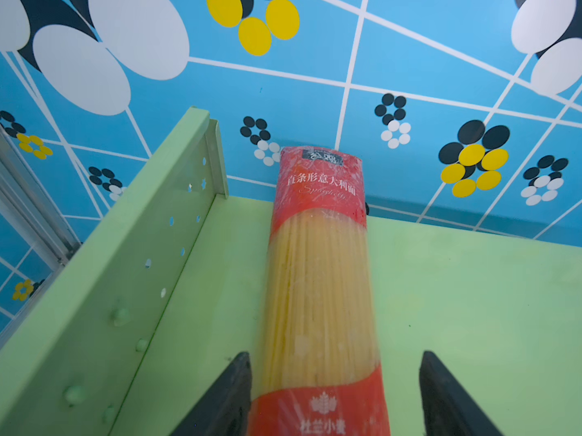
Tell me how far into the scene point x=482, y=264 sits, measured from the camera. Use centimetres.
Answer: 22.5
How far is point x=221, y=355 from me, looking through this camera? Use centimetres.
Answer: 17.6
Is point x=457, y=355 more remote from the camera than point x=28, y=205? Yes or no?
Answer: No.
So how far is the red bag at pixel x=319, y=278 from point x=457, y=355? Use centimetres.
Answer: 10.9
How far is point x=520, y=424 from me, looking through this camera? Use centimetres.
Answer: 15.1
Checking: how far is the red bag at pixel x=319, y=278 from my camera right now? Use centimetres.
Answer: 17.2
